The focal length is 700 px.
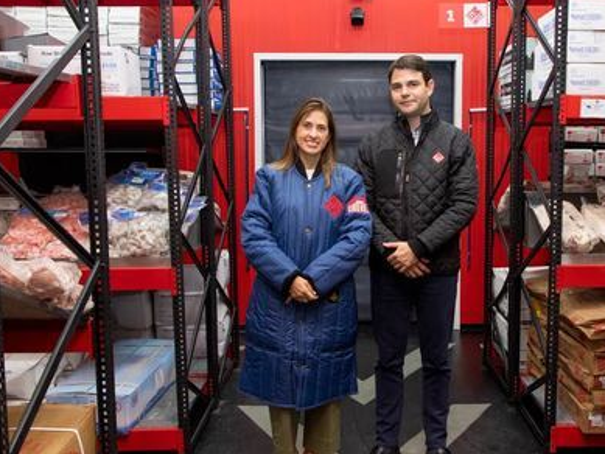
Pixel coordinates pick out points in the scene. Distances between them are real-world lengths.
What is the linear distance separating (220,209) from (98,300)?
271cm

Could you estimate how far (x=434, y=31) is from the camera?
515 centimetres

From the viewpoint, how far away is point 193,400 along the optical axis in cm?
377

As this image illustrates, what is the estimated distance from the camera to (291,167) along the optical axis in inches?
114

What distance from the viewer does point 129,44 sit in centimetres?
354

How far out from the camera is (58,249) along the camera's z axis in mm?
3127

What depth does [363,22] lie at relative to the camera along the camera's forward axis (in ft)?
16.9

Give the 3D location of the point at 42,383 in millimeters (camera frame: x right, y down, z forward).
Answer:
(-639, 386, 1791)

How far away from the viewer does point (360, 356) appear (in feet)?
16.1

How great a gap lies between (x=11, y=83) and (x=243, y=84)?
3222mm

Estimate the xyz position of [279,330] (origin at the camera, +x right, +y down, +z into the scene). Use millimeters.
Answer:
(-90, 408, 2790)

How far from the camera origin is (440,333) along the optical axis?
9.90ft

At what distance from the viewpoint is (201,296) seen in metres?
3.87

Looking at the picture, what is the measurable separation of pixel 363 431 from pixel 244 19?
10.2 feet

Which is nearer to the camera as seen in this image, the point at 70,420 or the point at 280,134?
the point at 70,420

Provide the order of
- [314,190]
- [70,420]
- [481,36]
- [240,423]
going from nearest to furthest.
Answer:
1. [70,420]
2. [314,190]
3. [240,423]
4. [481,36]

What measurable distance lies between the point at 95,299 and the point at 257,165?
3.15 m

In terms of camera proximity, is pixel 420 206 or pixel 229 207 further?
pixel 229 207

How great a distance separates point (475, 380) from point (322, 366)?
6.24 ft

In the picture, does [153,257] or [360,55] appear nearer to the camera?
[153,257]

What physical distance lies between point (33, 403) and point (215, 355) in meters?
2.15

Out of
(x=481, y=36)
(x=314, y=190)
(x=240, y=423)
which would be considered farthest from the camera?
(x=481, y=36)

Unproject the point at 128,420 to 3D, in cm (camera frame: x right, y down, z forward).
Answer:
(-80, 89, 330)
